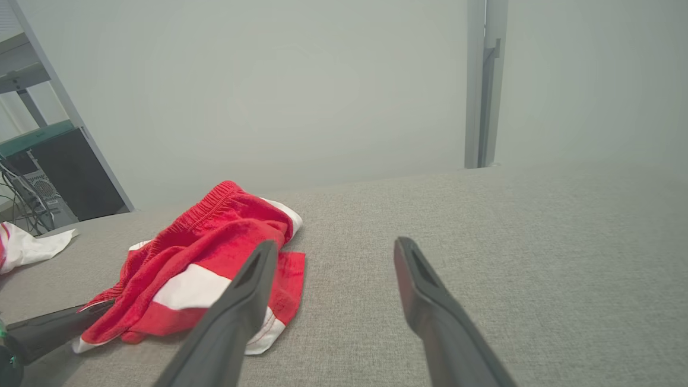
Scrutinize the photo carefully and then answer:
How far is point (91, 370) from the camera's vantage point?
0.201 m

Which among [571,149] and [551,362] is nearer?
[551,362]

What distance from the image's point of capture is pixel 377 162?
0.726m

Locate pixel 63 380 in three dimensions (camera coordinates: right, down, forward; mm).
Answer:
(-218, 144, 197)

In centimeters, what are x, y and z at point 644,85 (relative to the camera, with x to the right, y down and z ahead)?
(58.3, -21.0, 58.7)

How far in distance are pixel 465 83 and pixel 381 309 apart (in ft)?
1.868

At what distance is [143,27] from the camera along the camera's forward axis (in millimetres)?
631

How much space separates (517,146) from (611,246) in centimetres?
50.1

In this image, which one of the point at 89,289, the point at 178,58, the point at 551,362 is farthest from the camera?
the point at 178,58

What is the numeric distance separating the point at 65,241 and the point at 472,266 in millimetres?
563

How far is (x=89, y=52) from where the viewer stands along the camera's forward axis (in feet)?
2.174

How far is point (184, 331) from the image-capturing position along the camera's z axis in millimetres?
219

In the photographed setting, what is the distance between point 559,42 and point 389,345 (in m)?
0.664

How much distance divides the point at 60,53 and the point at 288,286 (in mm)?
863

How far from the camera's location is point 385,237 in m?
0.290

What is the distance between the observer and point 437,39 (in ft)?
1.980

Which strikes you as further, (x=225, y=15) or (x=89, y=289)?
(x=225, y=15)

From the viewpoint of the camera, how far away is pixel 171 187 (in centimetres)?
81.4

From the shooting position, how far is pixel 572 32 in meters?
0.569

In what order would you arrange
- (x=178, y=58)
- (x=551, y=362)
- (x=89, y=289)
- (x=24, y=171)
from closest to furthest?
(x=551, y=362), (x=89, y=289), (x=178, y=58), (x=24, y=171)

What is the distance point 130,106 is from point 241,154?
0.291 m

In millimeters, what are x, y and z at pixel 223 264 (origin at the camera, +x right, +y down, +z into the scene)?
(-94, 55, 219)

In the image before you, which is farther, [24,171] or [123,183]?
[24,171]
